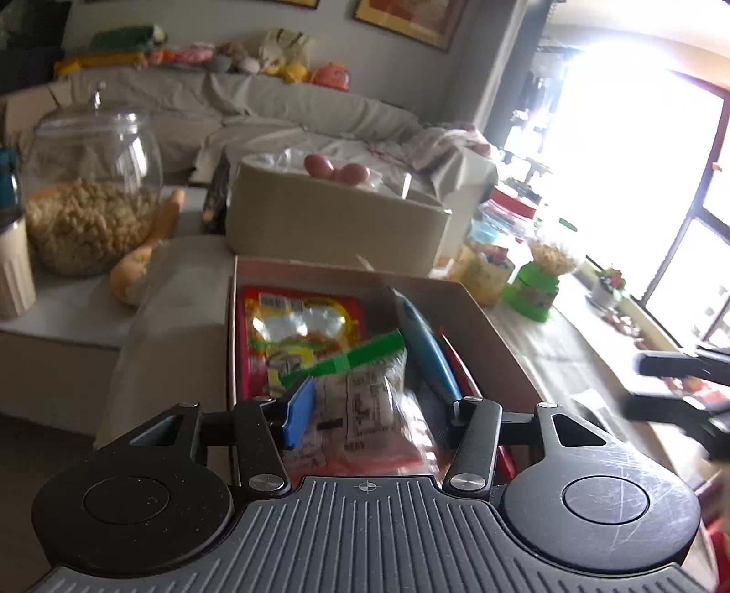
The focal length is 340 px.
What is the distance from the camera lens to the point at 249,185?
0.994 ft

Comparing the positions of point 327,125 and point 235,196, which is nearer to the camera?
point 235,196

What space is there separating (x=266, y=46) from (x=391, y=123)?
0.895 m

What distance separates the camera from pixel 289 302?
250mm

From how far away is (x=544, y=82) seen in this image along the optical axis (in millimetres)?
2277

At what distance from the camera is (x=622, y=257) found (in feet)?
7.640

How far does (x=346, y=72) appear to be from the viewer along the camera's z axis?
1.735 meters

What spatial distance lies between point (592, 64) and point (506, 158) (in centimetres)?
158.1

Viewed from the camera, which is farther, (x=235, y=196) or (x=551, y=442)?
(x=235, y=196)

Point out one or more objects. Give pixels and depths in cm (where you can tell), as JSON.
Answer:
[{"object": "clear snack packet", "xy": [374, 411]}, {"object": "cardboard box", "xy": [484, 319], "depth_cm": 26.9}, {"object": "blue packet", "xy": [424, 347], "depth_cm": 22.6}, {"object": "beige container", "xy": [333, 219], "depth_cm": 32.2}]

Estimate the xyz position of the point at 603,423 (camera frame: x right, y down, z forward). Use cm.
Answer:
(27.9, 14.2, 30.8)

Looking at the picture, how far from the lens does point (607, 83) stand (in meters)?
2.020

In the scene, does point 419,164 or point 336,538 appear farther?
point 419,164

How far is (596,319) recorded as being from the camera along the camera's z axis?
210.6cm

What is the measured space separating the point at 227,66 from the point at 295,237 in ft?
5.843

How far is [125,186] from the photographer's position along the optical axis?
41.3 cm

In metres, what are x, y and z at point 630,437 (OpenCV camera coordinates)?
(0.325, 0.167, 0.298)

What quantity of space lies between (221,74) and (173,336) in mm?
1858
